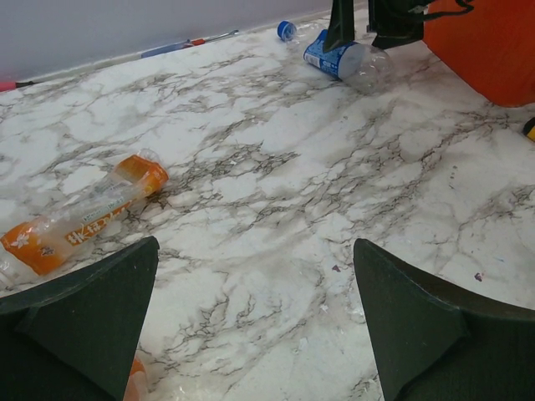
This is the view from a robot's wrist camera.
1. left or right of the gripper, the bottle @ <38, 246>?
left
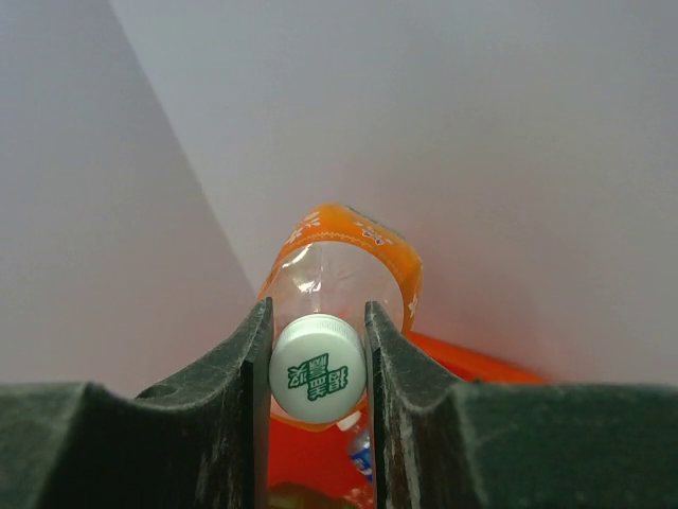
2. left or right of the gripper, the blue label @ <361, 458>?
right
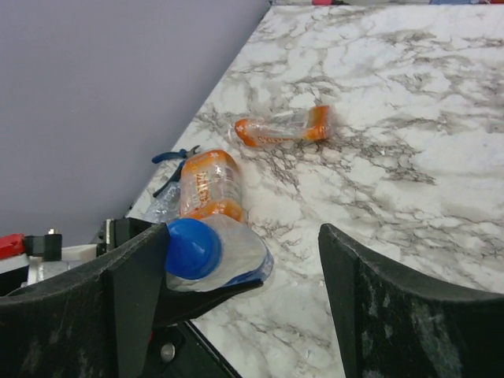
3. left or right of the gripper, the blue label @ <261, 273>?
right
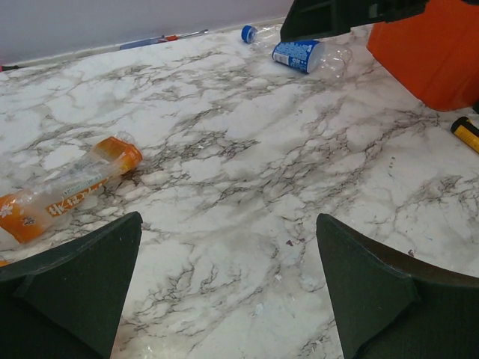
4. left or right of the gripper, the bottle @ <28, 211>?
left
